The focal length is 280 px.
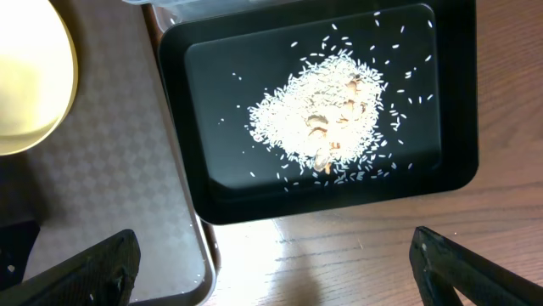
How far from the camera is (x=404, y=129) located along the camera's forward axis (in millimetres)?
288

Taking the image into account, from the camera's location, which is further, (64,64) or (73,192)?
(73,192)

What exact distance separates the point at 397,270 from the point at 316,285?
98mm

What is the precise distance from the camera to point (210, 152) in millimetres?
295

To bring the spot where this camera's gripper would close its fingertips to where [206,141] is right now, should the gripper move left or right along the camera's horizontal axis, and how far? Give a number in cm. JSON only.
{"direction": "left", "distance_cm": 6.6}

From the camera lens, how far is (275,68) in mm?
277

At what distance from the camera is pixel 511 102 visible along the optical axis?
0.284 meters

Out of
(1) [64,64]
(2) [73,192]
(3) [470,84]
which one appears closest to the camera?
(3) [470,84]

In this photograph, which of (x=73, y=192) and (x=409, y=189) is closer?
(x=409, y=189)

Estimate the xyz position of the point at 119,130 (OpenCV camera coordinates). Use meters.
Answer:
(-0.159, -0.023, 0.292)

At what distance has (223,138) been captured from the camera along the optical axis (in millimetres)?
292

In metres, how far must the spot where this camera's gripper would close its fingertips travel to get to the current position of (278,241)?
0.234

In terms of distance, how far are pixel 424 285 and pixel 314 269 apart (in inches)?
10.30

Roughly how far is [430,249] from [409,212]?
25.8cm

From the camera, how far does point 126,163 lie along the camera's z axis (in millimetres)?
299

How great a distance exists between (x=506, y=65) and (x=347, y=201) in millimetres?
212

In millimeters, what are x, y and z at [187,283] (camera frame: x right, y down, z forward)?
(-97, 157, 327)

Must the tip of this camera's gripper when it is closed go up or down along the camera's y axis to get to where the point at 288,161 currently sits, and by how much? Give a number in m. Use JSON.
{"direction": "up", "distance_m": 0.025}

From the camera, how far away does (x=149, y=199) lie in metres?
0.307

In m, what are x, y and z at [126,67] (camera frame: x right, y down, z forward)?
(-0.145, -0.086, 0.278)

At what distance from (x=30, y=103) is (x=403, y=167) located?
400mm

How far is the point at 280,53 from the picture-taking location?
0.274m

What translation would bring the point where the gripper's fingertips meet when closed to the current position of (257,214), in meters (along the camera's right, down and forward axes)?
(-0.012, 0.030, 0.191)

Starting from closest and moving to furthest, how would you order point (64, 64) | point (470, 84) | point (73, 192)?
point (470, 84), point (64, 64), point (73, 192)

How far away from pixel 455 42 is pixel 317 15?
130mm

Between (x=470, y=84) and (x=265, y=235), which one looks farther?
(x=265, y=235)

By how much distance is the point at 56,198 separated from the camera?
308 mm
